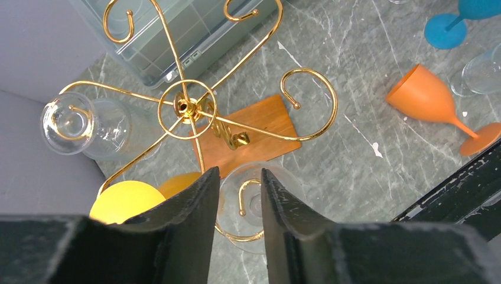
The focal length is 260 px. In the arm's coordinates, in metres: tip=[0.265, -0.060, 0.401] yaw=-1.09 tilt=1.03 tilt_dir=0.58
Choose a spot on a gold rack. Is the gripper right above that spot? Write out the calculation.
Gold rack: at (192, 109)
Going straight down, the gripper lands at: (278, 178)
Offset right in the picture ≈ -0.060 m
Offset up in the picture ≈ 0.061 m
Picture right, in the arm's axes = (cos(yaw), sin(yaw)) = (cos(-1.09), sin(-1.09)) = (0.462, -0.887)
Picture up, in the arm's axes = (-sin(yaw), cos(yaw)) = (0.887, 0.462)
Move = offset right × picture right + offset up × picture up = -0.060 × (0.462, -0.887) + 0.061 × (0.887, 0.462) = (0.026, 0.081) m
Goal = tip + move = (0.265, -0.060) + (0.026, 0.081) = (0.291, 0.021) m
Length of the move = √(0.026² + 0.081²) = 0.085 m
Lined up (within 0.02 m)? 0.085 ≥ 0.02, so no
